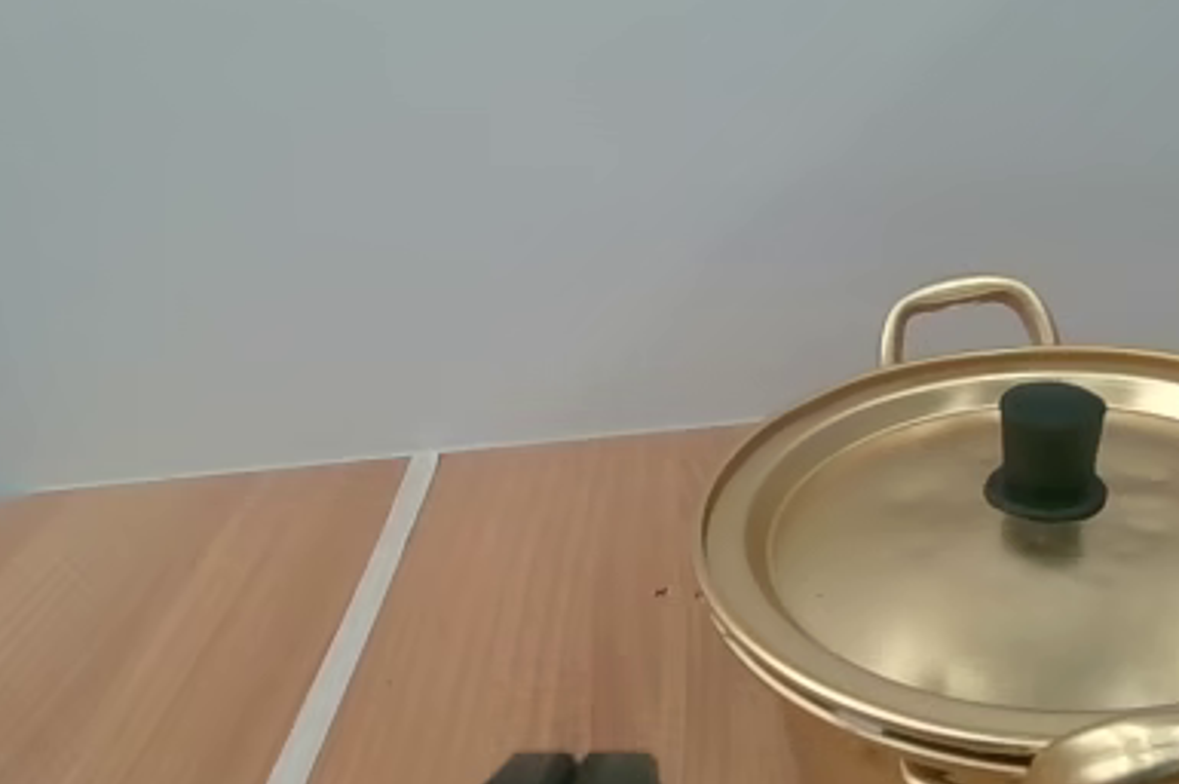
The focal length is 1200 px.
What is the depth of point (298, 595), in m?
0.425
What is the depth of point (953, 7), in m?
0.413
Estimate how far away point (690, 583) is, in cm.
40.4
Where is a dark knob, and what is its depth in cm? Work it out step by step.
Position in the image: (1048, 418)
Endpoints: (1047, 384), (1047, 522)
Size in pixels = 522 - 384 = 138 px
Real size ≈ 3.1 cm
Distance from the camera = focal length · real size / size in pixels = 1200 · 3.1 / 138 = 27.0 cm
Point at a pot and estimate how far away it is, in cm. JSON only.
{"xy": [1085, 614], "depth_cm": 24.4}
